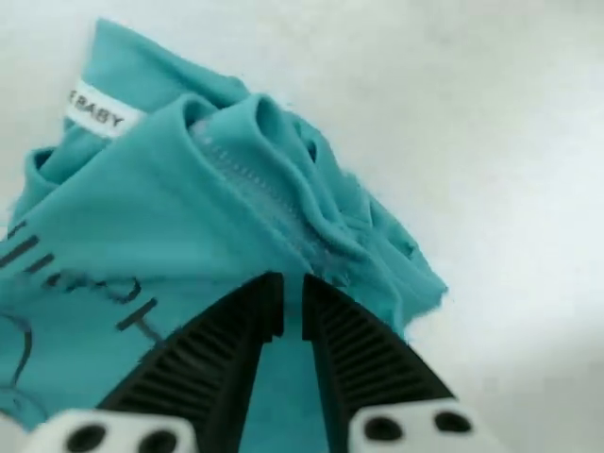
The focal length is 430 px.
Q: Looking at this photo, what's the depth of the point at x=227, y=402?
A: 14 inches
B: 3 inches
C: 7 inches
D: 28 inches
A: B
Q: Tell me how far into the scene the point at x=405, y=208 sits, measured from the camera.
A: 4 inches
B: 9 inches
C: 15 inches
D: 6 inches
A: D
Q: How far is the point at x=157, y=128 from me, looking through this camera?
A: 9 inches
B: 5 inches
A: B
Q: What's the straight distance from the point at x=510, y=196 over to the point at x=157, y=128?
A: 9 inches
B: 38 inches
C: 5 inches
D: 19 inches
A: C
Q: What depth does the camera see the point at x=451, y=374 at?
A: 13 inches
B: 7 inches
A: B
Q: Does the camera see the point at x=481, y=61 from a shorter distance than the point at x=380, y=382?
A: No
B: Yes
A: A
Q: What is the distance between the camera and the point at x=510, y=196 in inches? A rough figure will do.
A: 6 inches
